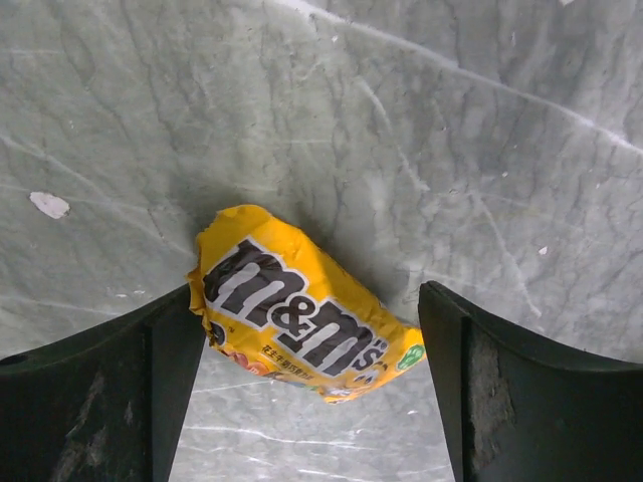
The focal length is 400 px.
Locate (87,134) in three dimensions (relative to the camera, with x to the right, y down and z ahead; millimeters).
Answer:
(-67, -29, 109)

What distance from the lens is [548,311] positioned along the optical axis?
192mm

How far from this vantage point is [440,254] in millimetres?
157

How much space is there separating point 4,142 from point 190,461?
21.8cm

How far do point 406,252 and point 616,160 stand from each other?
0.080 metres

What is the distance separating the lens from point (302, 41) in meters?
0.101

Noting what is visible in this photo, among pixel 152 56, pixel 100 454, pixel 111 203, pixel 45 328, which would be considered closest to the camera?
pixel 100 454

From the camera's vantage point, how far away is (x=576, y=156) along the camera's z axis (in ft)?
0.442

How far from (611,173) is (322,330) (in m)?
0.119

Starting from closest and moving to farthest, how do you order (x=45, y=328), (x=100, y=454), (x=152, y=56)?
(x=100, y=454) → (x=152, y=56) → (x=45, y=328)

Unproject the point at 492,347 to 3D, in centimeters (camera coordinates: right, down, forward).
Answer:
(3.5, 2.4, 8.5)

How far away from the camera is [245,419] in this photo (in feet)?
0.727

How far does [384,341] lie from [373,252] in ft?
0.117

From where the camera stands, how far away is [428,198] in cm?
13.8

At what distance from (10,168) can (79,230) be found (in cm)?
2.6

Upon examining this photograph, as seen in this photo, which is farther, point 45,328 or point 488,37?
point 45,328

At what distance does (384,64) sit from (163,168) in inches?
2.79

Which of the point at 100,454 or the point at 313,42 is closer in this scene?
the point at 100,454

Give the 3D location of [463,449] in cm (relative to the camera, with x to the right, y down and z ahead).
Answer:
(3.5, 5.5, 10.2)

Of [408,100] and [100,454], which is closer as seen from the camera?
[100,454]

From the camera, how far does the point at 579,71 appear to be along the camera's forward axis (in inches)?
4.54

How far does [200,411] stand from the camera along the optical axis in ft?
0.688

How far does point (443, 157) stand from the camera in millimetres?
128
